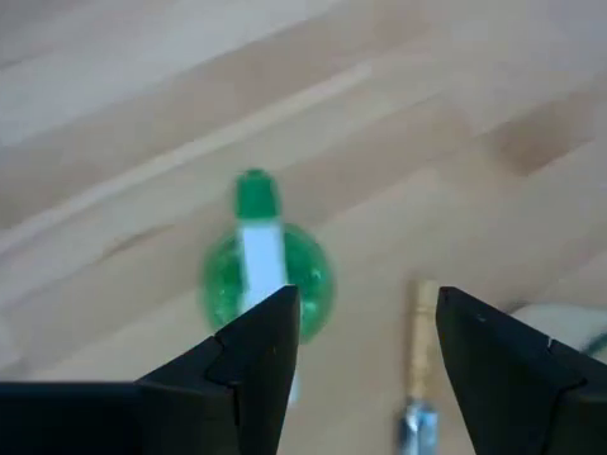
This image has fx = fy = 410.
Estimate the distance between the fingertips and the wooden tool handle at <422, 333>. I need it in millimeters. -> Around 230 mm, I'd say.
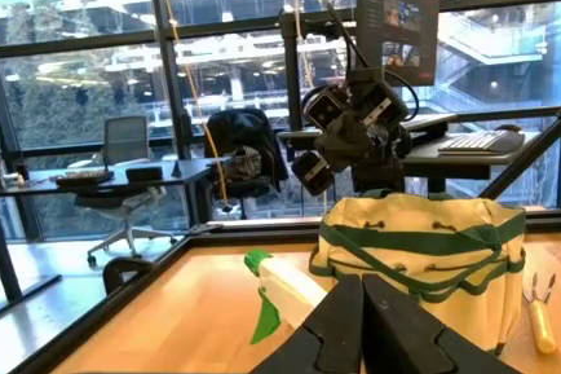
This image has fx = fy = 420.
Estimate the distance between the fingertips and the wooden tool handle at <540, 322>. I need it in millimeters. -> Around 403 mm, I'd say.
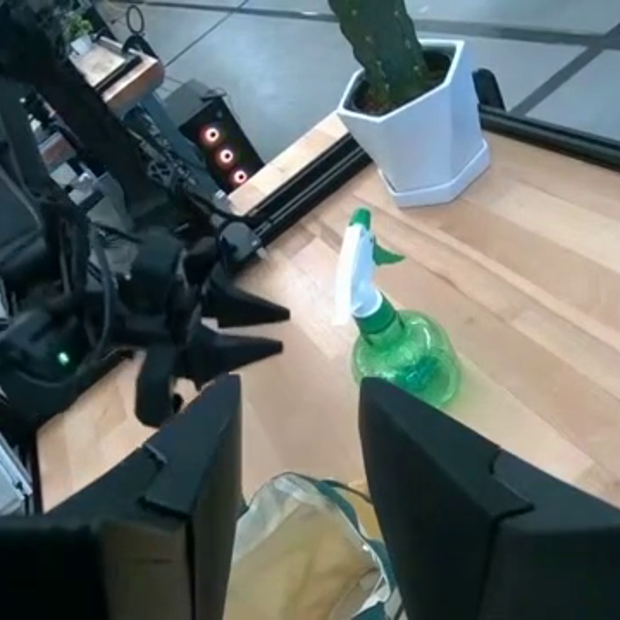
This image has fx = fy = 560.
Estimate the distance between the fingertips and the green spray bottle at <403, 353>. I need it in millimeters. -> Around 368 mm, I'd say.
